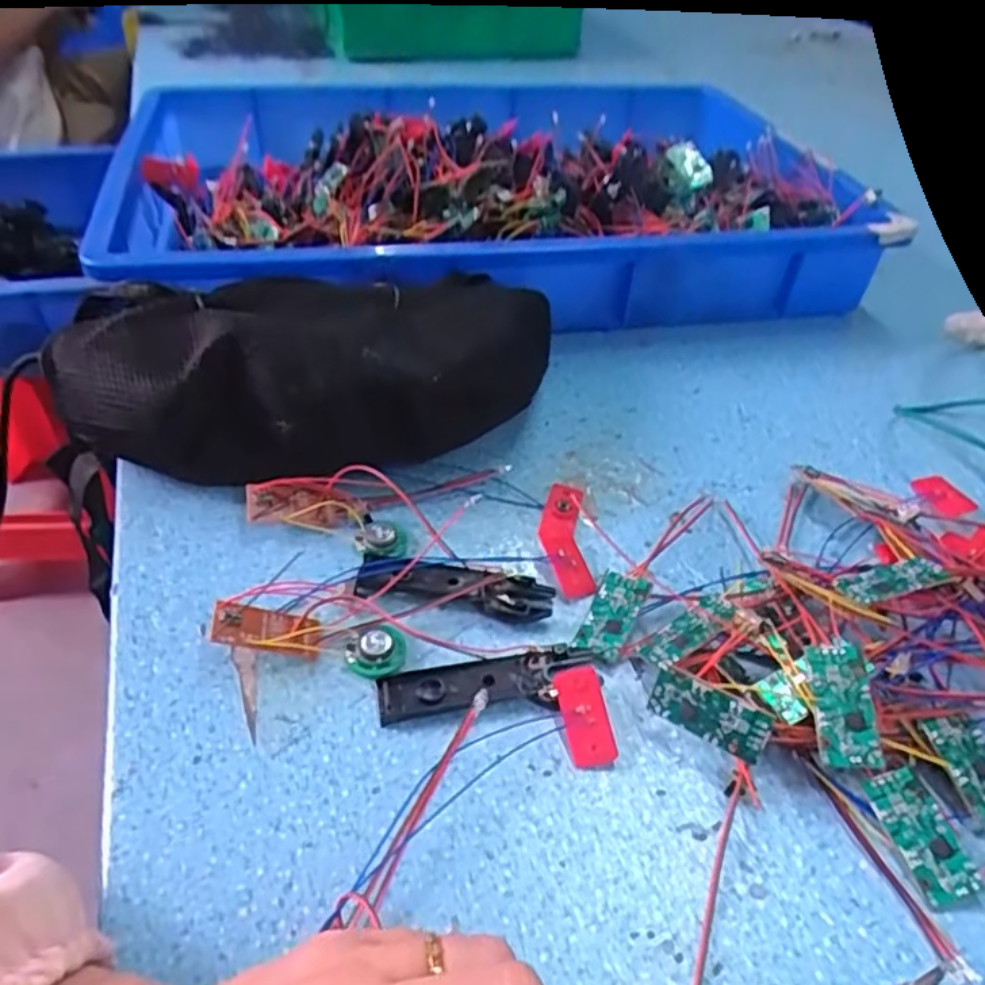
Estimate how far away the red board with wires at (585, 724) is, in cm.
31.7
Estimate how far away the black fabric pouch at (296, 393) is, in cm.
43.2
